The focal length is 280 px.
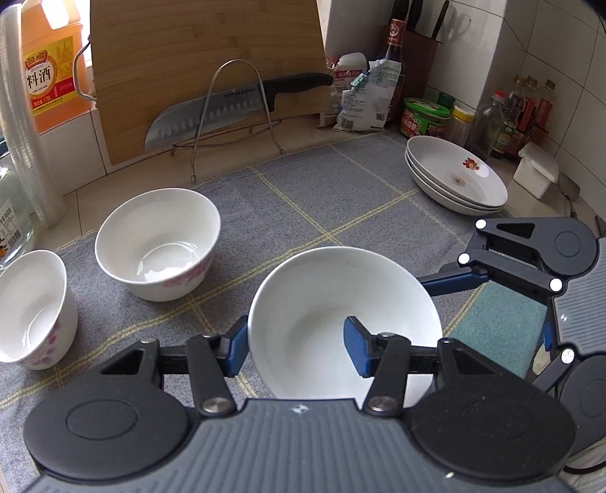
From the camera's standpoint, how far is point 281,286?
158mm

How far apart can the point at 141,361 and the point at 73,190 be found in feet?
1.28

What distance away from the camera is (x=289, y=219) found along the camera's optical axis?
1.019 ft

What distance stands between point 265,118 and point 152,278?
0.27 metres

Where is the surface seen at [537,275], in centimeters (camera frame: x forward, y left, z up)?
(10.7, -12.2, -1.1)

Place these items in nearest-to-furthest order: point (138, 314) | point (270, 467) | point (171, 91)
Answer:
point (270, 467) → point (138, 314) → point (171, 91)

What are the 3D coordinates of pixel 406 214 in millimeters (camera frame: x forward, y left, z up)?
(343, -136, 51)

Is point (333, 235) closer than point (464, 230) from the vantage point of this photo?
Yes

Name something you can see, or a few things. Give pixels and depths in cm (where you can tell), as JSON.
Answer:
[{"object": "grey checked mat", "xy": [341, 190], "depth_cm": 36.0}, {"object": "cutting board", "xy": [205, 61], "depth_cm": 28.3}, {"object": "white bowl", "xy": [326, 303], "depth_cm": 17.5}, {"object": "wire rack", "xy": [203, 112]}]

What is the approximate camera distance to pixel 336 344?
16.6cm

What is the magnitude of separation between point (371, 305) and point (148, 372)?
13.4cm

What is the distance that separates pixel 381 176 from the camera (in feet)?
1.30

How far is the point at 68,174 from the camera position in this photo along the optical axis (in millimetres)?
296

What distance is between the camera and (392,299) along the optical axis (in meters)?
0.16

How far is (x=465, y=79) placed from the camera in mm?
465

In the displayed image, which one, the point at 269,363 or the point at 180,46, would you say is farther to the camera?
the point at 180,46

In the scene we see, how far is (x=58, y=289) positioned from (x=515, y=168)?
35.97 inches

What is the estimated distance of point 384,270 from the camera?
0.544 feet
